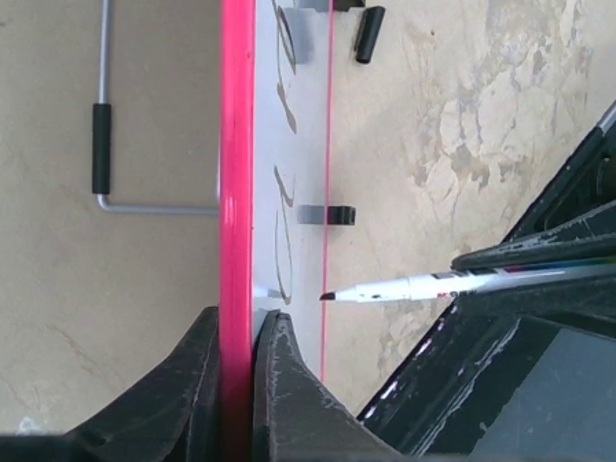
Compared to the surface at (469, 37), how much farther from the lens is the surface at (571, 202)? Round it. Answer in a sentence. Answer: The camera's distance to the surface at (571, 202) is greater than its distance to the surface at (469, 37) by 0.08 meters.
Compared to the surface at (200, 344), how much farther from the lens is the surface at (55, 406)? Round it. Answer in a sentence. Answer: The camera's distance to the surface at (55, 406) is greater than its distance to the surface at (200, 344) by 0.22 meters.
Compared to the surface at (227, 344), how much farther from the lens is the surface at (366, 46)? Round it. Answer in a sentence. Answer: The camera's distance to the surface at (366, 46) is greater than its distance to the surface at (227, 344) by 0.32 meters.
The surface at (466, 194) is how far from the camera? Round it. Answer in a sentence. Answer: Measured from the camera, the surface at (466, 194) is 0.51 meters away.
